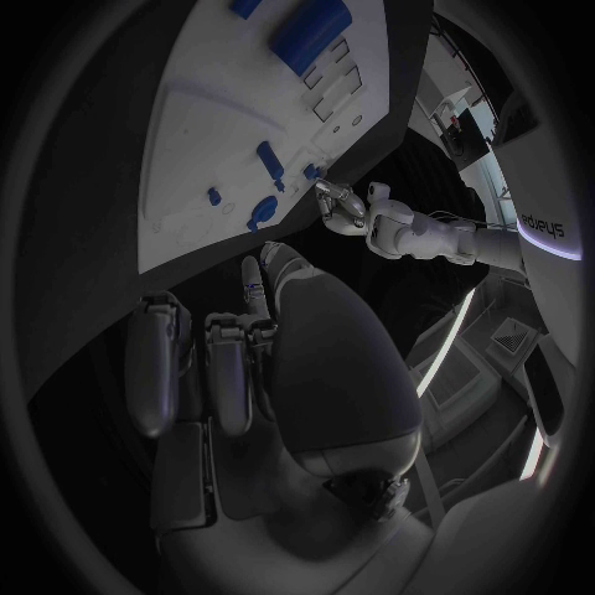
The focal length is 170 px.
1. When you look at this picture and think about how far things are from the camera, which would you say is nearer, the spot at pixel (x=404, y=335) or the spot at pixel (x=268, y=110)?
spot at pixel (x=268, y=110)
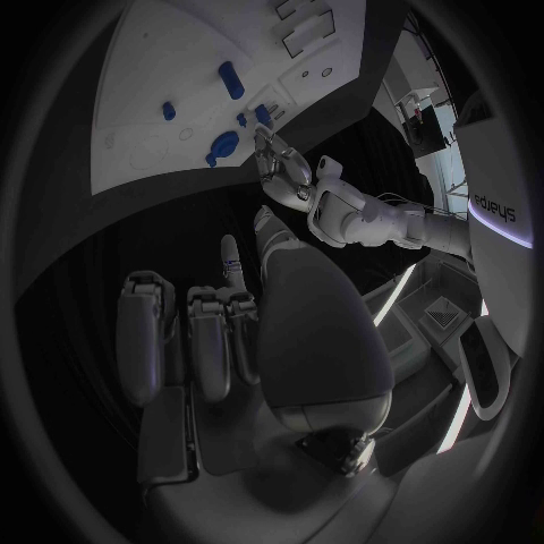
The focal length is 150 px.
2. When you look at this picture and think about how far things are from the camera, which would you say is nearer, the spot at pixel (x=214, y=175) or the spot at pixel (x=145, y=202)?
spot at pixel (x=145, y=202)
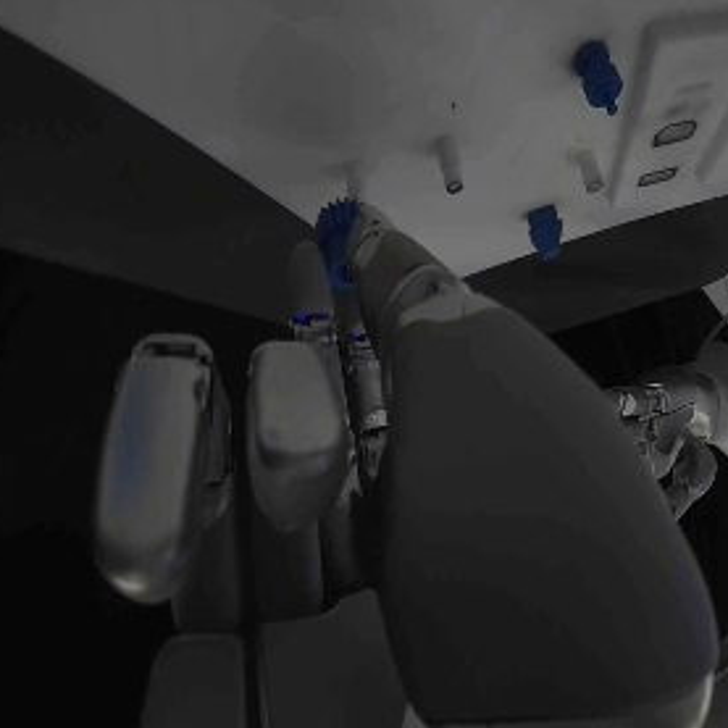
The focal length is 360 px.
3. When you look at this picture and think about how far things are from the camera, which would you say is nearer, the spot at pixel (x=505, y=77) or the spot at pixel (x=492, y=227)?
spot at pixel (x=505, y=77)
